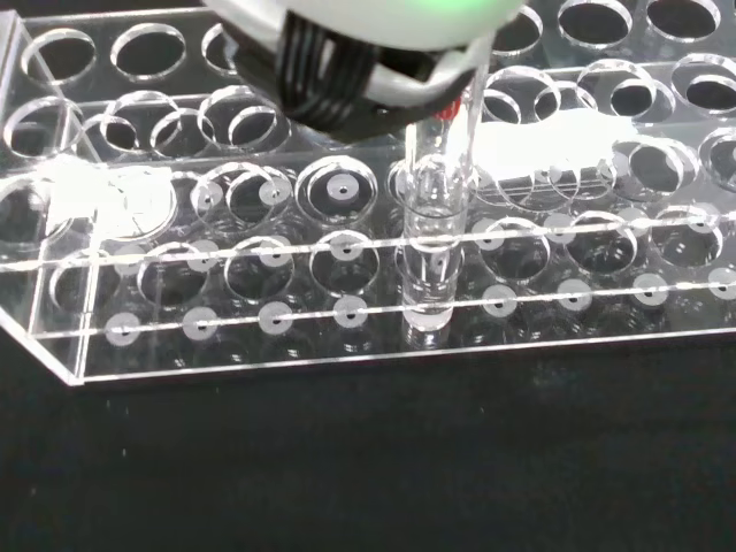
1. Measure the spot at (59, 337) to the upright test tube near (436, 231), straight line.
roughly 11.1 cm
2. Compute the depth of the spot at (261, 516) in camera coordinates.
roughly 20.3 cm
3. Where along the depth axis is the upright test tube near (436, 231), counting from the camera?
roughly 17.6 cm
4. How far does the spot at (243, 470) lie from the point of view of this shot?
roughly 20.9 cm
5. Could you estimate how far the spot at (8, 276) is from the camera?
roughly 18.0 cm
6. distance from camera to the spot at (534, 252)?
roughly 22.4 cm
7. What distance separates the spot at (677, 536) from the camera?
roughly 19.9 cm
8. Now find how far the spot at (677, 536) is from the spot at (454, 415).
roughly 7.0 cm
